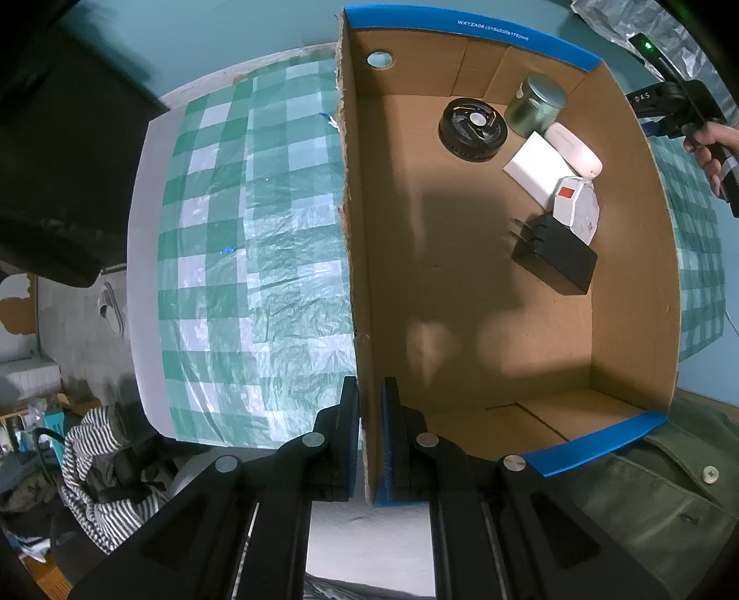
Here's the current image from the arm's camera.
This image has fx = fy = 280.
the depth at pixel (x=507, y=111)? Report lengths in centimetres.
~19.7 cm

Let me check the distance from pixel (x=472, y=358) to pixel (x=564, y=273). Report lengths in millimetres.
~100 mm

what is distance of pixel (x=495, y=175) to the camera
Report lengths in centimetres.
~21.2 cm

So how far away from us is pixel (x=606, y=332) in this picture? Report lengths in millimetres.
~191 mm

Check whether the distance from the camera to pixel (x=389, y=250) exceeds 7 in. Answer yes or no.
yes

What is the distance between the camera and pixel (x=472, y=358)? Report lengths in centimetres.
~21.6 cm

